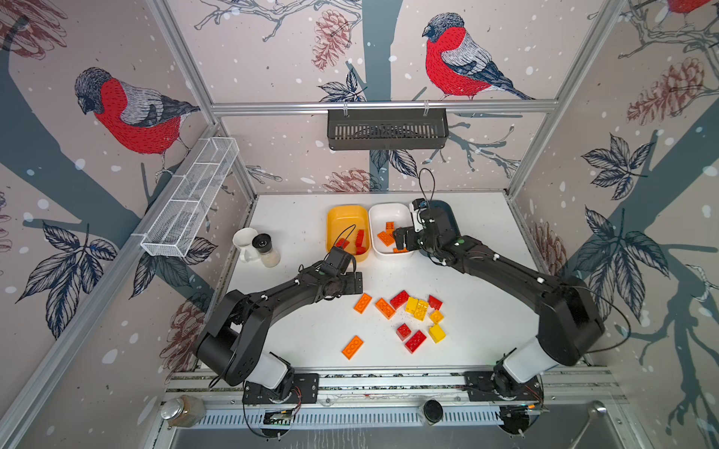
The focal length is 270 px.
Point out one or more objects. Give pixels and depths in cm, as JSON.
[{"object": "orange lego brick", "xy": [382, 305], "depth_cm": 89.8}, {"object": "yellow lego brick", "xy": [437, 333], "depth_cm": 82.7}, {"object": "red lego brick pile", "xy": [397, 301], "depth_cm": 89.2}, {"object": "small yellow lego brick", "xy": [437, 317], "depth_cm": 86.8}, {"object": "orange lego brick", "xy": [352, 347], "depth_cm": 81.4}, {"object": "orange lego brick", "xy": [363, 301], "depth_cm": 90.3}]
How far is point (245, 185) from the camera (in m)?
1.204
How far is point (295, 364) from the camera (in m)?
0.811
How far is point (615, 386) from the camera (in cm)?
75.3
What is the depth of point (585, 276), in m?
0.841
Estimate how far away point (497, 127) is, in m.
1.034
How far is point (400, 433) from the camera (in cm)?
68.8
